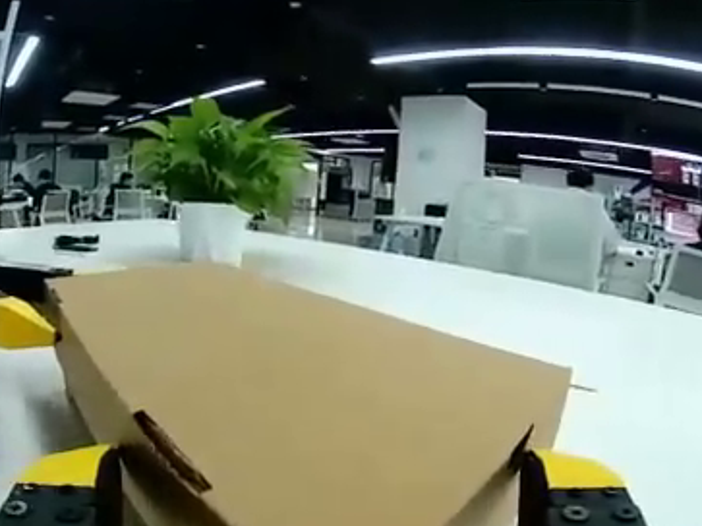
<question>Please compute the straight-line distance between the surface at (579, 120) and the surface at (410, 165). Round it. Reply in plain English.</question>
<answer>That's roughly 2.6 metres.</answer>
<question>Which is closer to the camera if you compare the surface at (579, 120) and the surface at (219, 436)? Reply in plain English.</question>
<answer>the surface at (219, 436)</answer>
<question>Find the distance between the surface at (188, 509) and the surface at (310, 51). Round it. Reply in plain English.</question>
<answer>I'd say 4.5 metres.</answer>
<question>What's the distance to the surface at (410, 165) from the camera position? Round it. Reply in plain English.</question>
<answer>Close to 4.9 metres.</answer>
<question>I need the actual distance from the surface at (385, 68) to the surface at (219, 436), not the on-screen one. Round it. Reply in plain English.</question>
<answer>Just about 4.9 metres.</answer>
